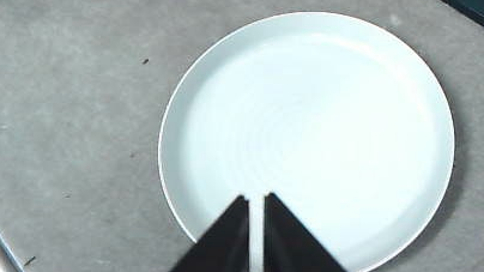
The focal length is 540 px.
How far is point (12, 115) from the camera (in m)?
0.413
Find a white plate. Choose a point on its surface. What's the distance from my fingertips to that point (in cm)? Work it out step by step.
Where the fingertips would meet: at (258, 211), depth: about 12.3 cm
White plate: at (314, 108), depth: about 36.4 cm
Forward = object depth - fingertip depth = 36.4 - 12.3 = 24.1 cm
Right of the fingertips: about 4.0 cm
Down from the fingertips: about -1.2 cm
Straight-line distance = sqrt(forward^2 + right^2 + down^2) = sqrt(24.1^2 + 4.0^2 + (-1.2)^2) = 24.5 cm
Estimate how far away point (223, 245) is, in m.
0.096
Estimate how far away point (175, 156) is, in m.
0.358
